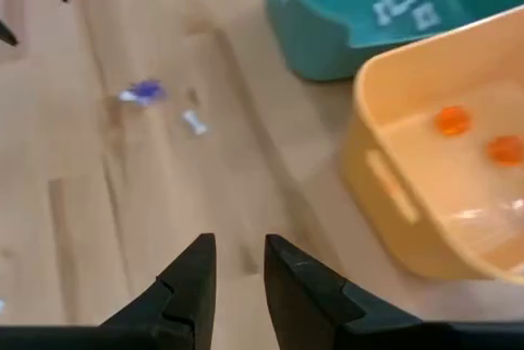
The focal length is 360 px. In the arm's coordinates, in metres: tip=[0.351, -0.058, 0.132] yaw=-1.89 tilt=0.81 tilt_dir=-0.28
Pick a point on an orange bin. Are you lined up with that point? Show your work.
Orange bin: pixel (466, 212)
Going straight down, the gripper lands at: (237, 314)
Gap right in the picture ≈ 0.167 m
Gap up in the picture ≈ 0.069 m
Picture right, in the arm's axes = (cos(yaw), sin(yaw)) = (cos(-1.89), sin(-1.89)) = (-0.314, -0.949)
Picture up, in the arm's axes = (-sin(yaw), cos(yaw)) = (0.949, -0.314)
Move = gap right × picture right + gap up × picture up = 0.167 × (-0.314, -0.949) + 0.069 × (0.949, -0.314) = (0.013, -0.180) m
Goal = tip + move = (0.351, -0.058) + (0.013, -0.180) = (0.364, -0.238) m
Distance to move = √(0.013² + (-0.180)²) = 0.180 m
Lined up (within 0.02 m)? 0.180 ≥ 0.02, so no
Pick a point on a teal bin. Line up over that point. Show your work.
Teal bin: pixel (332, 32)
Going straight down, the gripper lands at: (237, 314)
Gap right in the picture ≈ 0.067 m
Gap up in the picture ≈ 0.172 m
Picture right, in the arm's axes = (cos(yaw), sin(yaw)) = (cos(-1.89), sin(-1.89)) = (-0.314, -0.949)
Picture up, in the arm's axes = (-sin(yaw), cos(yaw)) = (0.949, -0.314)
Move = gap right × picture right + gap up × picture up = 0.067 × (-0.314, -0.949) + 0.172 × (0.949, -0.314) = (0.142, -0.118) m
Goal = tip + move = (0.351, -0.058) + (0.142, -0.118) = (0.493, -0.176) m
Distance to move = √(0.142² + (-0.118)²) = 0.185 m
Already lined up (within 0.02 m)? 0.185 ≥ 0.02, so no
